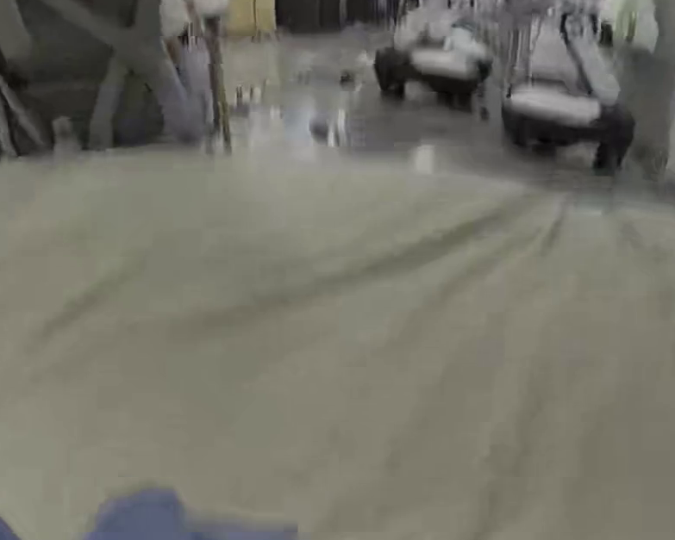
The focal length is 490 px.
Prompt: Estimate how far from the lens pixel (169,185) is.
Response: Maybe 27.0 in.

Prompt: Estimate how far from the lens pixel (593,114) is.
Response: Maybe 89.1 in.

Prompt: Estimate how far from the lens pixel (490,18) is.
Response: Maybe 122.8 in.

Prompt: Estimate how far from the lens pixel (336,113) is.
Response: Maybe 118.7 in.

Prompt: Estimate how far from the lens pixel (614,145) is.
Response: Maybe 90.3 in.

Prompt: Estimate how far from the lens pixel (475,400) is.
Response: Maybe 14.0 in.

